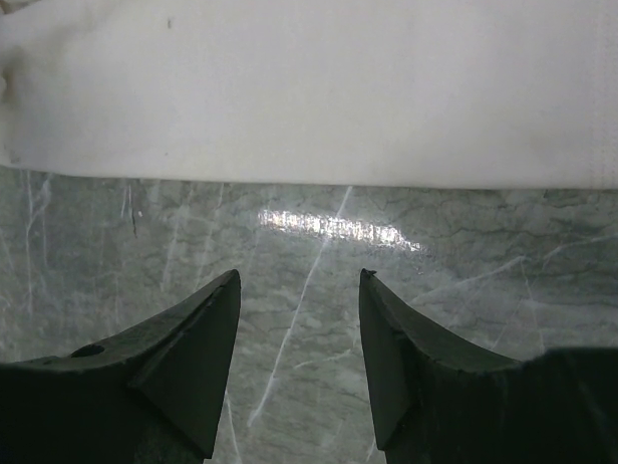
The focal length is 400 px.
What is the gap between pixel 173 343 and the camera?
8.2cm

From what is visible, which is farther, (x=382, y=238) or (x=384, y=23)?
(x=382, y=238)

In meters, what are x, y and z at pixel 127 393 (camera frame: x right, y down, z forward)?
(-0.028, 0.025, 0.061)

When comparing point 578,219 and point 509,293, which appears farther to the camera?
point 509,293

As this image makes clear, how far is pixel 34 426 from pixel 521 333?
0.603 ft

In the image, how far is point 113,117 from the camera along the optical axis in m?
0.264

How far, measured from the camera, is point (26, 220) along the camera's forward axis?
0.374 metres

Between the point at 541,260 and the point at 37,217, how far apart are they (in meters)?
0.401

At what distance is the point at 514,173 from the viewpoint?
157 millimetres

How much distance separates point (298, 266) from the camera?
0.228 m

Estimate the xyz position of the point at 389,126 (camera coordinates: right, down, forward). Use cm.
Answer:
(3.6, -4.8, 17.7)

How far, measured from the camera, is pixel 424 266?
19.0cm

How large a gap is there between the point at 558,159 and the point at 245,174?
151 millimetres

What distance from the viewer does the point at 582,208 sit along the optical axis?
0.499ft

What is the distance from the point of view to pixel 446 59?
0.159 m

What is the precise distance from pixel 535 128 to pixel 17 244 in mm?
458

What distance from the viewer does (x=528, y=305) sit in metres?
0.171

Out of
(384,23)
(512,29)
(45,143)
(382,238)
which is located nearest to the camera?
(512,29)

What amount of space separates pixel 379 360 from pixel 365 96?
0.124 meters

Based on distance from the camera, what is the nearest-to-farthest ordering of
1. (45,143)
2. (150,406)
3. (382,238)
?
(150,406) < (382,238) < (45,143)

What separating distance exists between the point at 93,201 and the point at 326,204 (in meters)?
0.208

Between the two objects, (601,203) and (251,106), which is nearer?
(601,203)

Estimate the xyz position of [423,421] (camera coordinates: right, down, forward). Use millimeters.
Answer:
(18, 30, 61)
